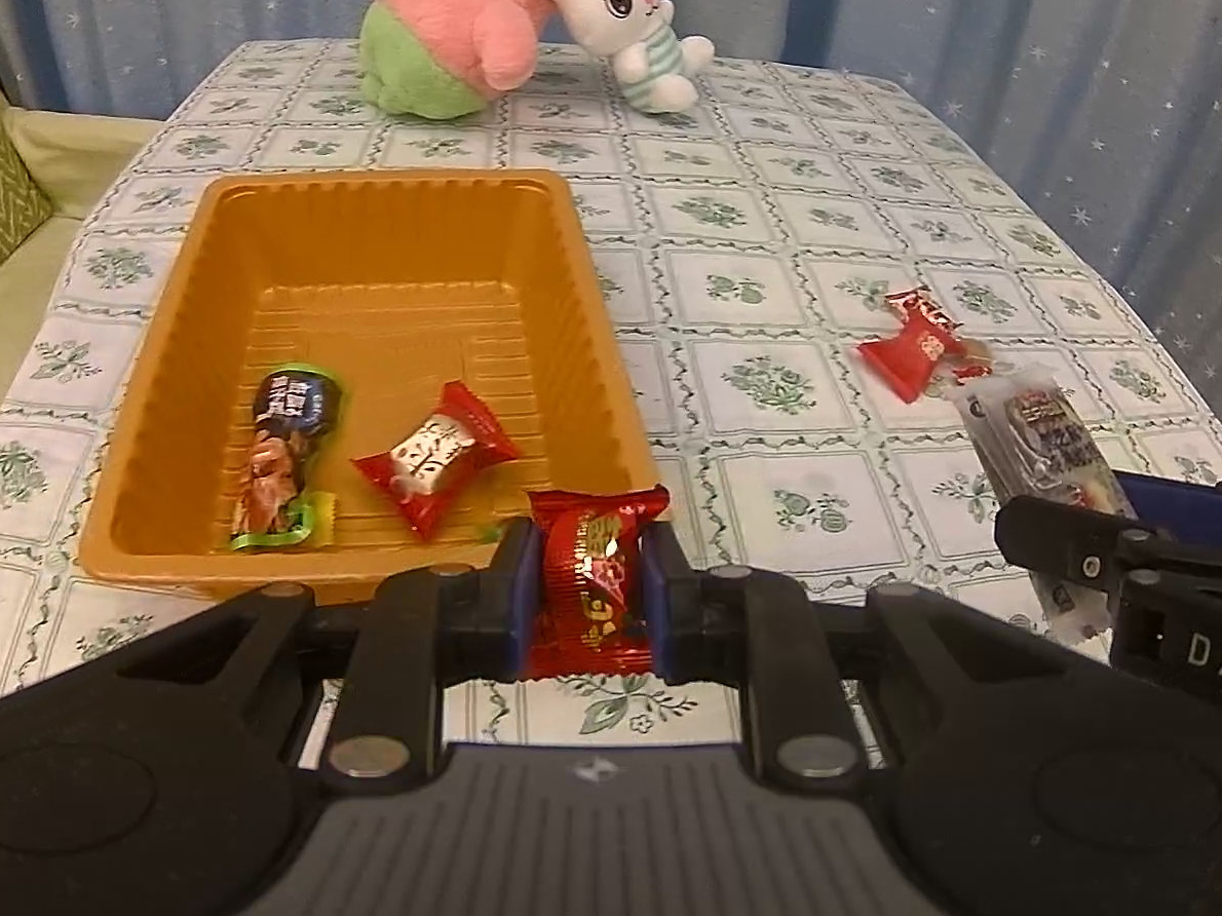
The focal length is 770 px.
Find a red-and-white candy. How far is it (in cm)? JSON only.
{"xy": [436, 457], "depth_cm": 31.8}
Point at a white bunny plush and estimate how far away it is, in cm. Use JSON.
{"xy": [626, 10], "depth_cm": 60.8}
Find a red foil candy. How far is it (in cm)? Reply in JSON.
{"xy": [596, 575], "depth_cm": 13.1}
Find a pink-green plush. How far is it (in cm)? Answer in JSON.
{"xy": [462, 21], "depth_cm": 55.8}
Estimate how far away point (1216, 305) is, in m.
1.014
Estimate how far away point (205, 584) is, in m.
0.223
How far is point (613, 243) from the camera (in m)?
0.509
